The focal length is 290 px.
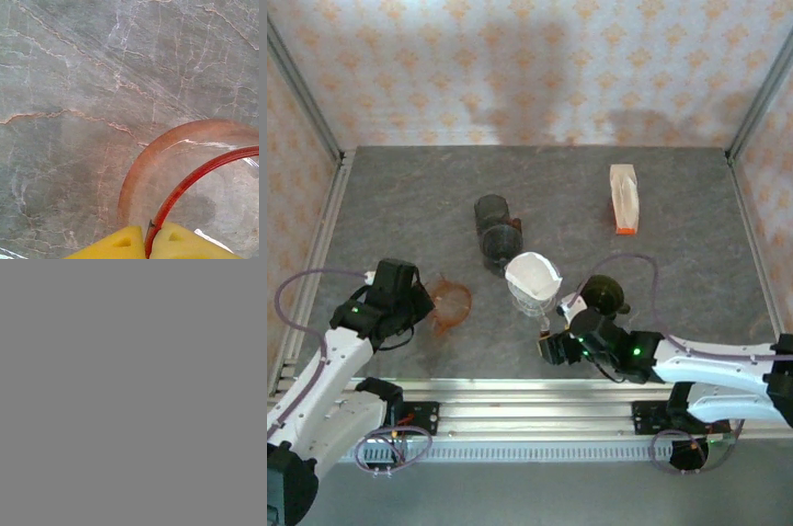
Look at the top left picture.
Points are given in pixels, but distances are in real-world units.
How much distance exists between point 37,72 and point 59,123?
31mm

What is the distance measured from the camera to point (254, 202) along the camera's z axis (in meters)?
0.213

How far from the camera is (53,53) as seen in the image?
0.562 feet

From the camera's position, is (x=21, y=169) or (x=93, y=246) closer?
(x=93, y=246)

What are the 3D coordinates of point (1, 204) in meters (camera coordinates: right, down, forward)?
(-0.071, 0.042, 0.164)

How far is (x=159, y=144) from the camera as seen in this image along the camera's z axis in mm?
191

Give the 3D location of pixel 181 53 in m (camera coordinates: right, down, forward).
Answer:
(0.035, -0.052, 0.196)

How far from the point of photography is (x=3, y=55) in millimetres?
164

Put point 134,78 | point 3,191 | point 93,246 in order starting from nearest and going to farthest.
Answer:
1. point 93,246
2. point 3,191
3. point 134,78

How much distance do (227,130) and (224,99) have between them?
0.023 metres

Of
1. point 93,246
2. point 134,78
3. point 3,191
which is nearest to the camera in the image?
point 93,246

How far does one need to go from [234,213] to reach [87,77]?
0.143 metres

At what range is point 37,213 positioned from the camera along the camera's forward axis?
0.170 meters

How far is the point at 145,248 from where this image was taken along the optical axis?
0.074 meters

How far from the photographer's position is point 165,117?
7.59 inches

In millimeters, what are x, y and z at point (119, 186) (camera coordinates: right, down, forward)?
(-6, 36, 184)

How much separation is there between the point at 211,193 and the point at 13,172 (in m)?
0.132

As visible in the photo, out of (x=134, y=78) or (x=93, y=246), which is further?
(x=134, y=78)

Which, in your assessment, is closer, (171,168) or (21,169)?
(21,169)

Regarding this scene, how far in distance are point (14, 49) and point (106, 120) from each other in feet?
0.215

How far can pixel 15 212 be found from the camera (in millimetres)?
167

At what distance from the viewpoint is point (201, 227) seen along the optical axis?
7.95 inches

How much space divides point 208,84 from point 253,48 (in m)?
0.050
